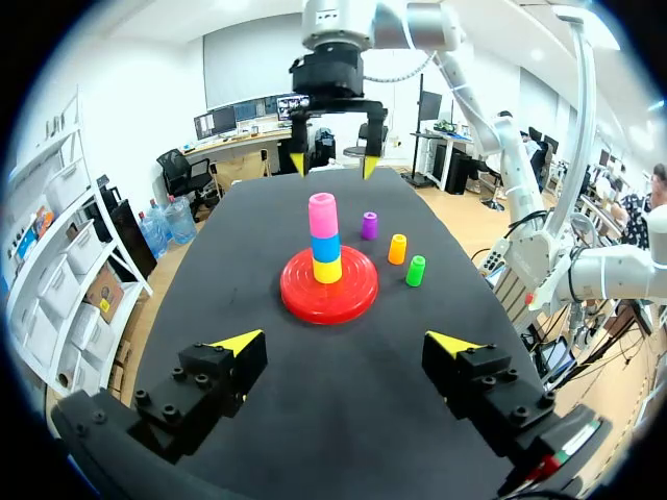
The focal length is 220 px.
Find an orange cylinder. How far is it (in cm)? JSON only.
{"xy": [399, 242], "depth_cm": 40.1}
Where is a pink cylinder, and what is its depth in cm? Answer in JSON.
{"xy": [323, 218], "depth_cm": 29.2}
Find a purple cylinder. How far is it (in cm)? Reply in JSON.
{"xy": [369, 226], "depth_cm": 47.1}
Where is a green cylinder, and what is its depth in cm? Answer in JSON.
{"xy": [418, 265], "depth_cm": 35.3}
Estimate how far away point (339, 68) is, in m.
0.160
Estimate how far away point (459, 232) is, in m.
1.917
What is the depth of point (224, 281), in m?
0.393
